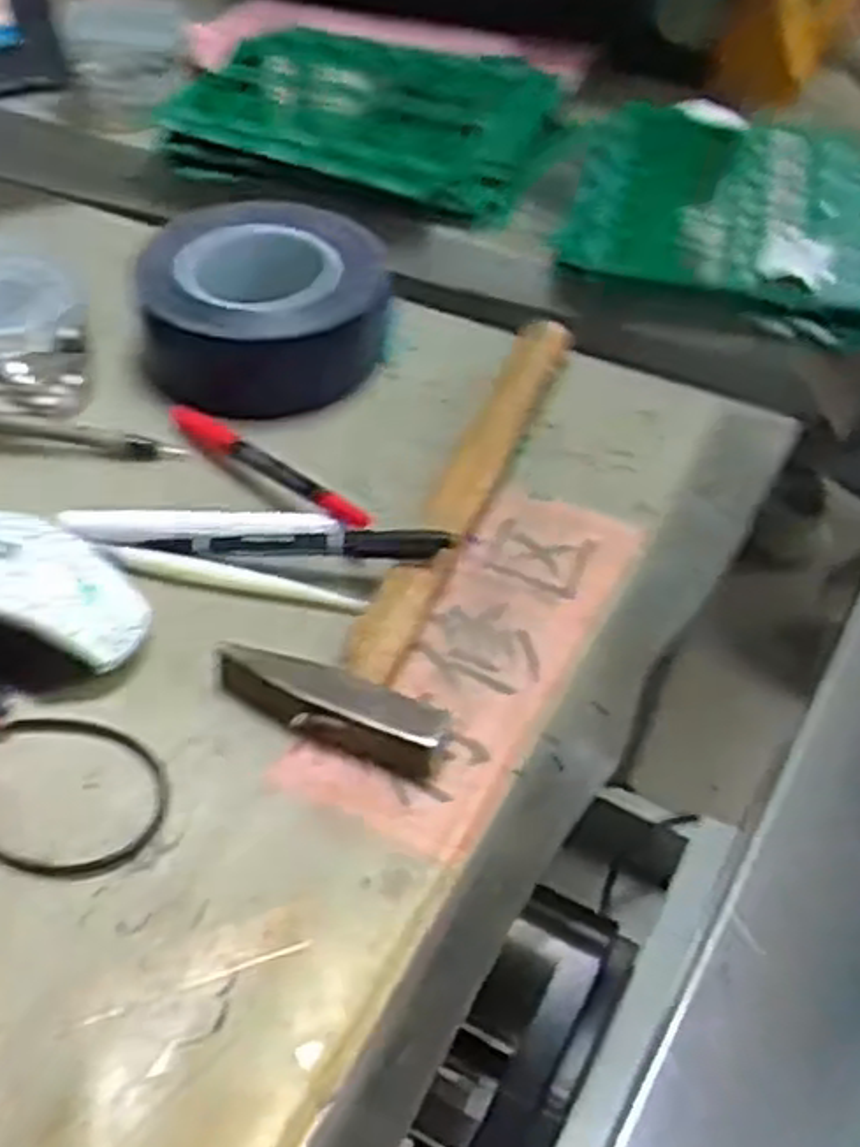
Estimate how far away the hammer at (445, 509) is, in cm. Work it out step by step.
Opposite edges: (542, 320), (399, 777)
Actual span across the line of sight ~ 21.9 cm
Span in pixels = sqrt((542 - 399)**2 + (777 - 320)**2) = 479 px
Focal length ~ 1140 px
Depth = focal length * actual span / span in pixels = 1140 * 21.9 / 479 = 52.1 cm
